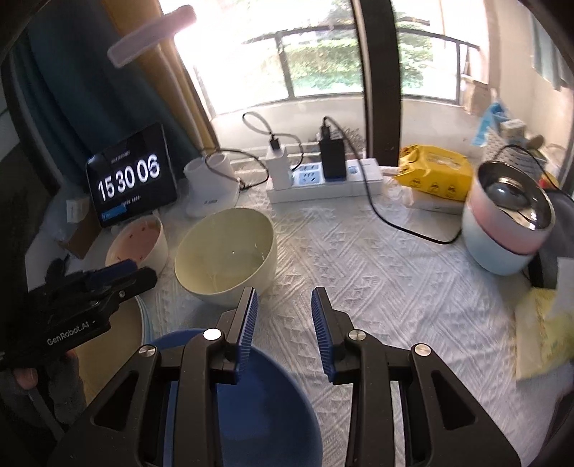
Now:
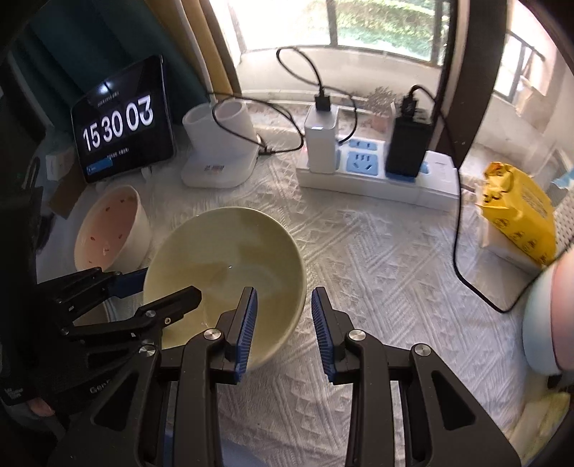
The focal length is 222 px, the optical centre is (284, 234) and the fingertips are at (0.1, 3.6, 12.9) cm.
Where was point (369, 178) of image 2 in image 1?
[314, 185]
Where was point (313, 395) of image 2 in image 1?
[301, 326]
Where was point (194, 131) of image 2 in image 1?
[193, 177]
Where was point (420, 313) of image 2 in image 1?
[368, 257]
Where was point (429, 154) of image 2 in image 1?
[358, 161]
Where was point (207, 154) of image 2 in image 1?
[204, 193]
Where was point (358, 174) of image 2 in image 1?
[307, 185]
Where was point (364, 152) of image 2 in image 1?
[310, 171]
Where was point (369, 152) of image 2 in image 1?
[313, 170]
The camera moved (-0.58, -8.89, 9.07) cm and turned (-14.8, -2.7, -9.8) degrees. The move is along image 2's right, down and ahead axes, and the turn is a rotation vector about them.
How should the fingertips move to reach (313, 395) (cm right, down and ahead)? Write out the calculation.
In image 1: (301, 326)
Lens distortion: too large to triangulate
Depth by eye ≈ 14.2 cm
Right of the camera ≈ 2.3 cm
Down from the camera ≈ 12.8 cm
Offset = (right, down, depth) − fingertips = (2.3, 12.8, 14.2) − (0.1, 3.6, 12.9) = (2.2, 9.2, 1.3) cm
Between the fingers? no
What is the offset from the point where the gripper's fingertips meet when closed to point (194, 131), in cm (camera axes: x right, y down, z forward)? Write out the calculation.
In image 1: (193, 177)
Lens distortion: too large to triangulate
Depth by eye ≈ 24.0 cm
Right of the camera ≈ -11.2 cm
Down from the camera ≈ -12.9 cm
Offset = (right, down, depth) − fingertips = (-11.2, -12.9, 24.0) − (0.1, 3.6, 12.9) = (-11.3, -16.5, 11.1) cm
Between the fingers? no
